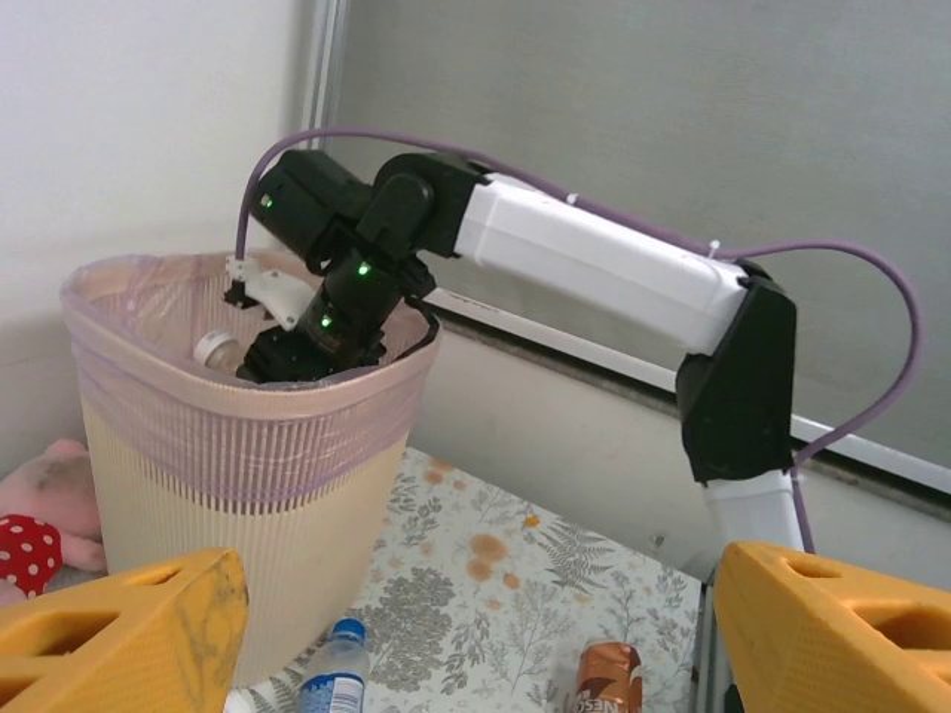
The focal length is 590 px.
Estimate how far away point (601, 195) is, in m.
0.78
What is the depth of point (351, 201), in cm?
40.5
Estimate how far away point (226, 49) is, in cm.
71.7
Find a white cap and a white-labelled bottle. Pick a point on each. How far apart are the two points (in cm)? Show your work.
White cap: at (213, 340), depth ≈ 53.3 cm
White-labelled bottle: at (335, 679), depth ≈ 45.4 cm
Gap across the image ≈ 29.7 cm
Depth gap = 53.3 - 45.4 = 7.9 cm
Distance = √(gap across the image² + depth gap²) = √(29.7² + 7.9²) = 30.7 cm
